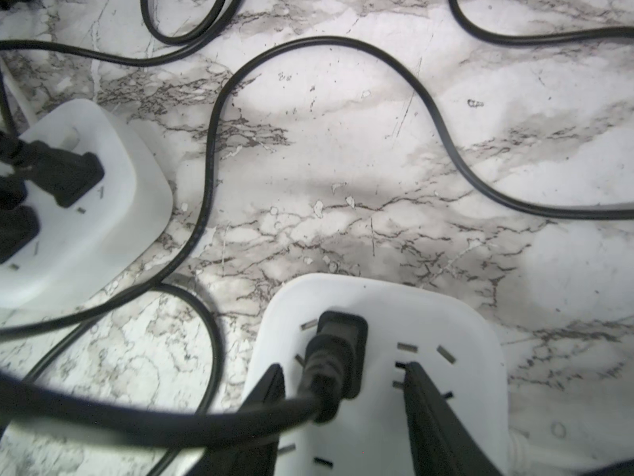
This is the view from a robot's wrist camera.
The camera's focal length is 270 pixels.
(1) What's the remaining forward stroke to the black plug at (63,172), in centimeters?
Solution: 6.7 cm
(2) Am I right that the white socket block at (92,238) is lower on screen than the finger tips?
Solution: no
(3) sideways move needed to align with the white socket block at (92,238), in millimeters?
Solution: left 131 mm
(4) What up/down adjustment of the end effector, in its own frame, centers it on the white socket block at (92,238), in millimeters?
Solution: up 24 mm
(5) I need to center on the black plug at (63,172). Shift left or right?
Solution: left
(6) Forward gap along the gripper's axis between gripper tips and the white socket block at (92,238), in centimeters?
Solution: 5.6 cm
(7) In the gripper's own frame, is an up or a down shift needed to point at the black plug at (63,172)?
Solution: up
